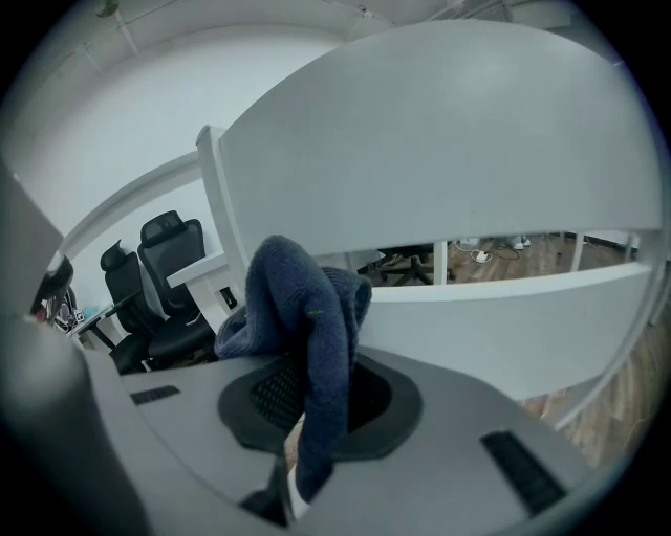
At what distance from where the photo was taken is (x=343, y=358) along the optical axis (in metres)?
0.057

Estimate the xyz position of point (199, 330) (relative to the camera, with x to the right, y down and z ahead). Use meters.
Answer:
(-0.669, 0.328, 0.654)

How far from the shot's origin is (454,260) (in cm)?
134.4

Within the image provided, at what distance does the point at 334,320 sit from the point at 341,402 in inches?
1.52

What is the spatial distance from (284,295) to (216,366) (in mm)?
50

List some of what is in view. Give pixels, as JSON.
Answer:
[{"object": "broad top rail", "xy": [440, 148]}, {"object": "cloth", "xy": [309, 315]}]

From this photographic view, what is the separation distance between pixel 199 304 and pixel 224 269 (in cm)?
10.0

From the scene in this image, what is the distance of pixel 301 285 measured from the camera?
56mm

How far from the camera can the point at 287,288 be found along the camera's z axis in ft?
0.185

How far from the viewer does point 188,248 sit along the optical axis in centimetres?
88.3

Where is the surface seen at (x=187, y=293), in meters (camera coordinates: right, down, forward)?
(-0.962, 0.181, 0.856)

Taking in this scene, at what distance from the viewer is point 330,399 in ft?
0.180

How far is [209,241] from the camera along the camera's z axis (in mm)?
1039

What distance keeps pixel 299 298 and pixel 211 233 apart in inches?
52.96

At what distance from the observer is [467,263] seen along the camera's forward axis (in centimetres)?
122.8
